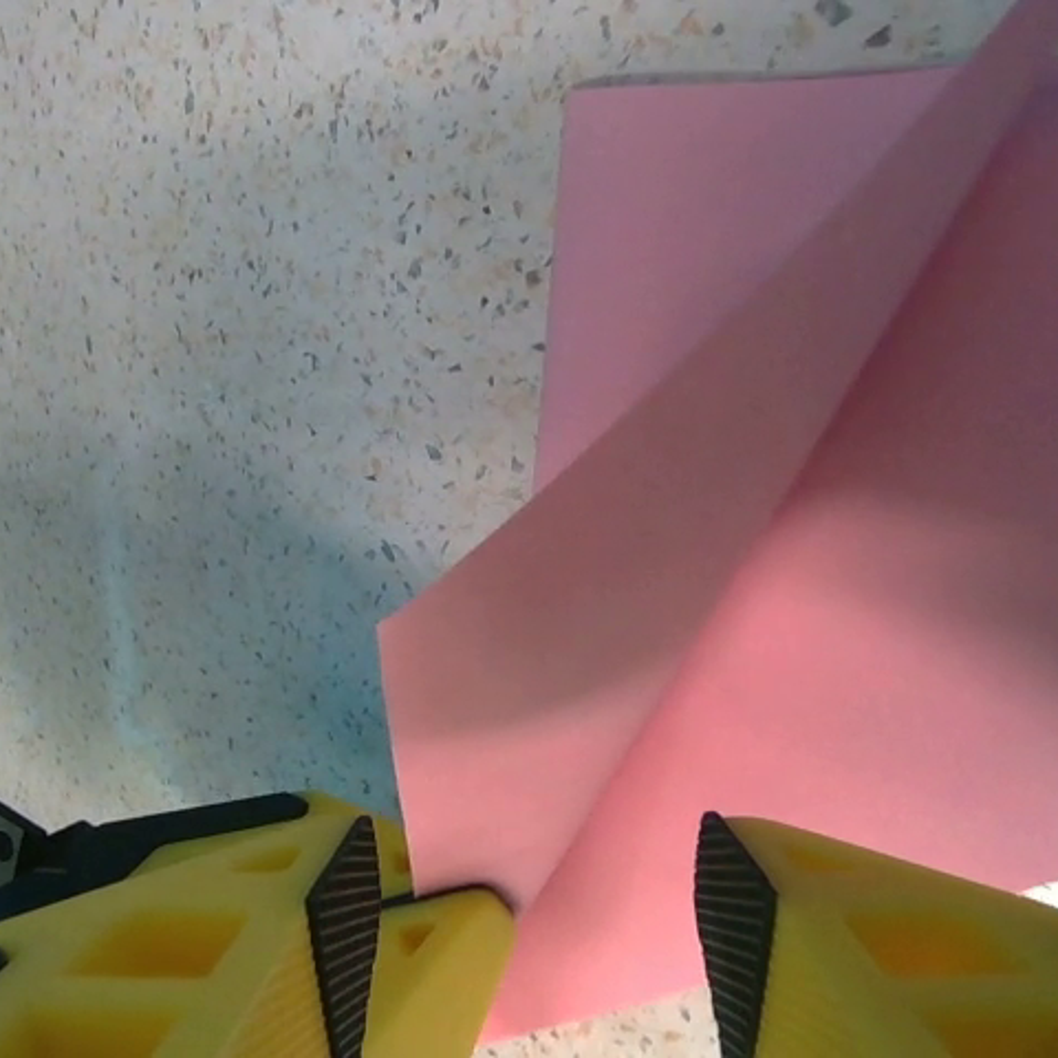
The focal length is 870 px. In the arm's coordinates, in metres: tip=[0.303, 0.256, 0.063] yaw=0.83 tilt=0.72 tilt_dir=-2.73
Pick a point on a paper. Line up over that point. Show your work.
Paper: pixel (862, 622)
Where the gripper would land: (759, 704)
Gap right in the picture ≈ 0.016 m
Gap up in the picture ≈ 0.016 m
Picture right, in the arm's axes = (cos(yaw), sin(yaw)) = (cos(0.83), sin(0.83)) = (0.675, 0.738)
Picture up, in the arm's axes = (-sin(yaw), cos(yaw)) = (-0.738, 0.675)
Move = gap right × picture right + gap up × picture up = 0.016 × (0.675, 0.738) + 0.016 × (-0.738, 0.675) = (-0.001, 0.023) m
Goal = tip + move = (0.303, 0.256) + (-0.001, 0.023) = (0.302, 0.279) m
Length of the move = √((-0.001)² + 0.023²) = 0.023 m
Lined up before the move (within 0.02 m)? 0.023 ≥ 0.02, so no
